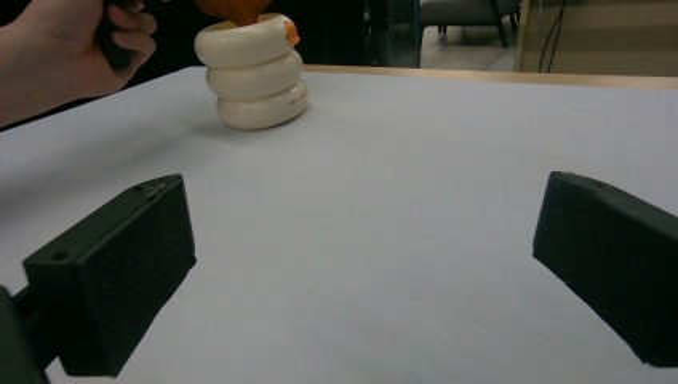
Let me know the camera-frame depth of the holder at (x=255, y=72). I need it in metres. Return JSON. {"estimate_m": 0.332}
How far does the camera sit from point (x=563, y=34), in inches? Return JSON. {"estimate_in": 49.6}
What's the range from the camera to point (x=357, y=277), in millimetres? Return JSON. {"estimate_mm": 183}
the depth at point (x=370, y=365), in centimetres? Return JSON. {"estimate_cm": 14.3}
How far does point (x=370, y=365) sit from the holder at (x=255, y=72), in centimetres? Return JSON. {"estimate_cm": 28.1}
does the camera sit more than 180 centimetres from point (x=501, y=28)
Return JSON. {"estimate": true}
